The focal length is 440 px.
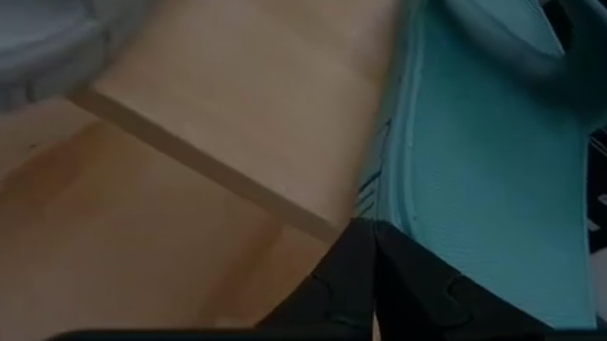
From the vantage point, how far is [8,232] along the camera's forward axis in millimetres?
238

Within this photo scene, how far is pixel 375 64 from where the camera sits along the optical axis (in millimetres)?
196

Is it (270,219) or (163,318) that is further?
(270,219)

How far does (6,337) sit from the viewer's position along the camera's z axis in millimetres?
214

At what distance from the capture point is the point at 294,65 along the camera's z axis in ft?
0.576

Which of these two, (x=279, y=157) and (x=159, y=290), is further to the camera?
(x=159, y=290)

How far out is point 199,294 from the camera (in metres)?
0.261

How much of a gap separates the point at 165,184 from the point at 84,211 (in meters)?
0.050

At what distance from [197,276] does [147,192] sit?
6.2 centimetres

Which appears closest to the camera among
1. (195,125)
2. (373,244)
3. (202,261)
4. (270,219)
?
(373,244)

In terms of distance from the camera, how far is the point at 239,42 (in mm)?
169

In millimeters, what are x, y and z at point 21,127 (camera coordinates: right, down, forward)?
(-169, -26, 271)

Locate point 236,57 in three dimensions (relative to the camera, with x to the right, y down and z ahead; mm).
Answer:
(-25, -42, 164)

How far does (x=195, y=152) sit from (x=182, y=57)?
37 mm

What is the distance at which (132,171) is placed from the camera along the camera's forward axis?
285 mm

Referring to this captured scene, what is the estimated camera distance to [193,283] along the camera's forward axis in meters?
0.263

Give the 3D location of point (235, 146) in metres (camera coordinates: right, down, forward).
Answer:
(-0.022, -0.008, 0.143)

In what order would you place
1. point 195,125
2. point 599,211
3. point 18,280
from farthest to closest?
point 599,211 → point 18,280 → point 195,125

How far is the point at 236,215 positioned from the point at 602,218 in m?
0.484

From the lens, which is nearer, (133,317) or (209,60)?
(209,60)

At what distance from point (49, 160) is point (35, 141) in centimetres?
1.5

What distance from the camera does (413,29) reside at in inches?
7.70
